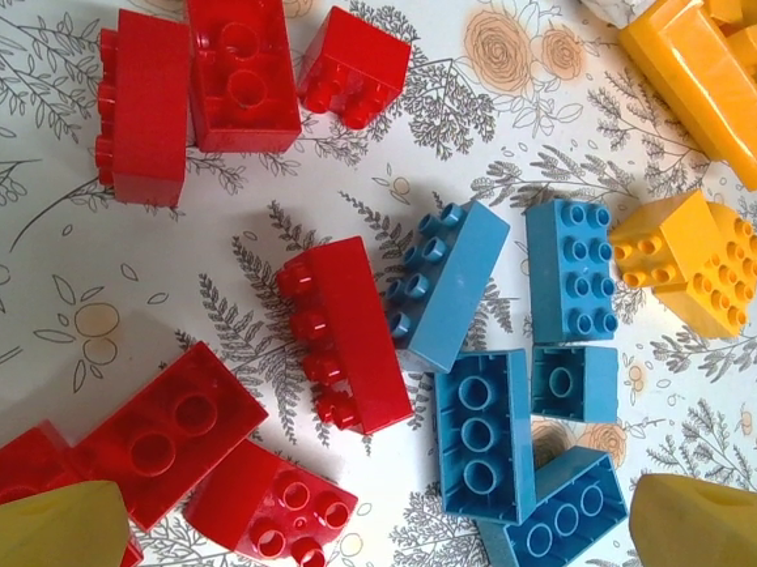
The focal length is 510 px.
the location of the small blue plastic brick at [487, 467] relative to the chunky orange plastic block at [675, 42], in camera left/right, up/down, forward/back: 10 centimeters to the left, 19 centimeters down and 4 centimeters back
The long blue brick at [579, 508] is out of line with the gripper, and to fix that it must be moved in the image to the left.
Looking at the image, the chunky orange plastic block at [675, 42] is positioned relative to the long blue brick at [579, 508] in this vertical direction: up.
